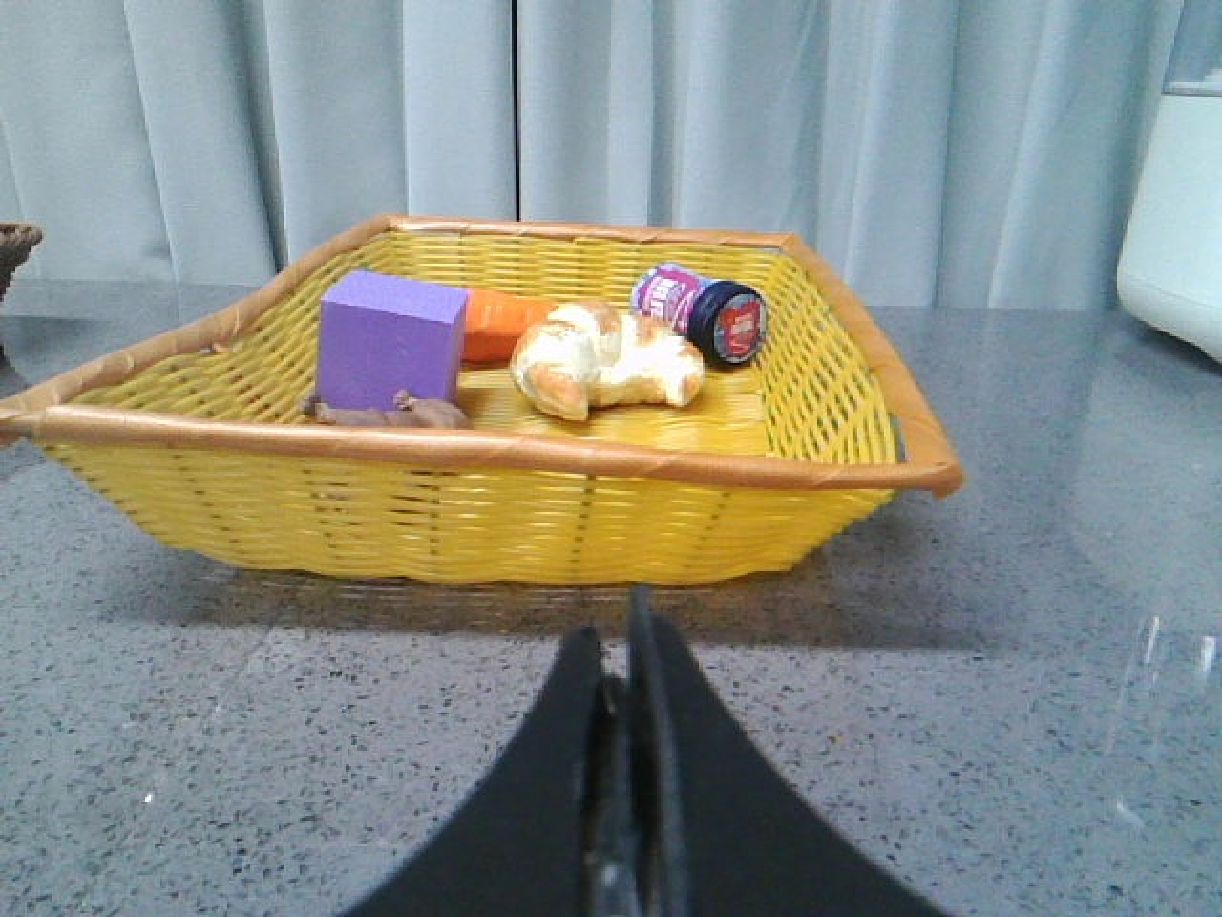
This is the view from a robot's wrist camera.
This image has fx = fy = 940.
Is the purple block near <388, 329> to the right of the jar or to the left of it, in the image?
left

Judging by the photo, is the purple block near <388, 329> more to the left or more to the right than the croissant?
left

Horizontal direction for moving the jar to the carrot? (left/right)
left

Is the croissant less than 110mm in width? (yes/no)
yes

